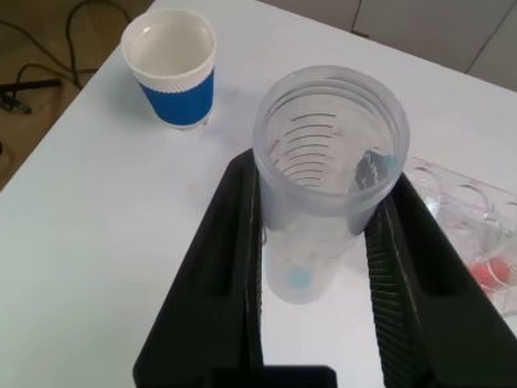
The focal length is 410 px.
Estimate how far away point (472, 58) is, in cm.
125.4
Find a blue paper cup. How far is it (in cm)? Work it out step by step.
Pixel: (167, 40)
Edge pixels: (169, 9), (169, 124)
Apparent size = 124 - 9 = 115 px
Actual size ≈ 10.1 cm
Distance from the camera = focal length · actual size / apparent size = 410 · 10.1 / 115 = 36.0 cm
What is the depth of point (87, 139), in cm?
40.0
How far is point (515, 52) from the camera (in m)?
1.13
